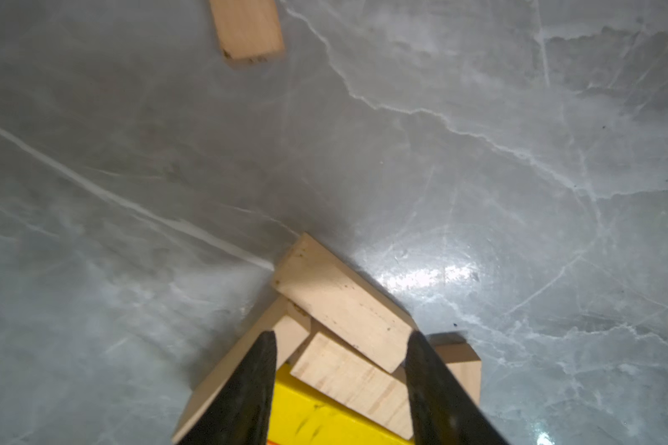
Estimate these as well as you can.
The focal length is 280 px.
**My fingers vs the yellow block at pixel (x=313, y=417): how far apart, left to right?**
Left by 0.013 m

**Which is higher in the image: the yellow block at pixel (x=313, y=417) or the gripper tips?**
The gripper tips

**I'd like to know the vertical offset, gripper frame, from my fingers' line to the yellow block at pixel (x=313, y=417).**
Down by 0.072 m

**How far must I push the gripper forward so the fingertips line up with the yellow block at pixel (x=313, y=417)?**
0.016 m

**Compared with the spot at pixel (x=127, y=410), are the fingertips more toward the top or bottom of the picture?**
Top

